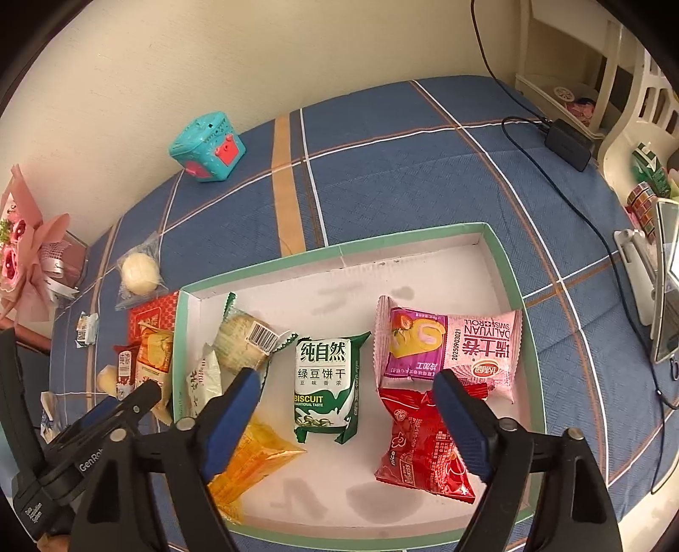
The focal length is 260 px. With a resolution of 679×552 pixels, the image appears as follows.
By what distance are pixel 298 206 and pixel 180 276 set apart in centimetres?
16.5

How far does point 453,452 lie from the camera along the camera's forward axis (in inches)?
4.55

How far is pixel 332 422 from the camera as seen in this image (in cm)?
15.7

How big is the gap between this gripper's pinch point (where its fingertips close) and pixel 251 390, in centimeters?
5.1

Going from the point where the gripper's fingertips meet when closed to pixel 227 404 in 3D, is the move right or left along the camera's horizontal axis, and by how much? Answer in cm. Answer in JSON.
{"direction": "left", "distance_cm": 4.2}

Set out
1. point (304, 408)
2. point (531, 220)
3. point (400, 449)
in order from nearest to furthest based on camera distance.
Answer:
point (400, 449) → point (304, 408) → point (531, 220)

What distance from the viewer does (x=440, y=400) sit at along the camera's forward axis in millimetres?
96

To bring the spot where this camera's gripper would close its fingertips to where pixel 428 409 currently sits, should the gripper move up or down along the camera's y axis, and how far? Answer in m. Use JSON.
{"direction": "down", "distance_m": 0.027}

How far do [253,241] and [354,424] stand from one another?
0.199 meters

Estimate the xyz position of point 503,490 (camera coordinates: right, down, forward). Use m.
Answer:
(0.039, 0.047, 0.042)

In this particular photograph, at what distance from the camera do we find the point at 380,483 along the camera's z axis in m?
0.159

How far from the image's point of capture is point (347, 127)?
291mm

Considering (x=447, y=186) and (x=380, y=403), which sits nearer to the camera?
(x=380, y=403)

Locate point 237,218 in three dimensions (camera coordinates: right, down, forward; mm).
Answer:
(-122, -93, 274)

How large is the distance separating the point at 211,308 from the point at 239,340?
0.225ft

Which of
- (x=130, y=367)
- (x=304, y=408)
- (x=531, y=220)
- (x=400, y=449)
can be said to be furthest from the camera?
(x=130, y=367)

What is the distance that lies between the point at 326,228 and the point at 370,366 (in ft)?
0.435

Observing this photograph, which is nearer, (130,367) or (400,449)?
(400,449)

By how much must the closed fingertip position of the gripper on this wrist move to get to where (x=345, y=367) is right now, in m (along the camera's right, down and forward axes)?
(0.000, 0.008, 0.040)

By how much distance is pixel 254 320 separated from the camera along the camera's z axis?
0.203 meters

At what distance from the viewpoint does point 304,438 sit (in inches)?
6.79

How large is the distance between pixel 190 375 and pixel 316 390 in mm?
122

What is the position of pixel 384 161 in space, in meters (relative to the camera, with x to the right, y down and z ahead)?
(0.044, -0.149, 0.254)

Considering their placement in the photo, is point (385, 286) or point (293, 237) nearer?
point (385, 286)

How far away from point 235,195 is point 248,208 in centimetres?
3.9

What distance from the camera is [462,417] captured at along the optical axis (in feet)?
0.254

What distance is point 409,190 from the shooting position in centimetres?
23.5
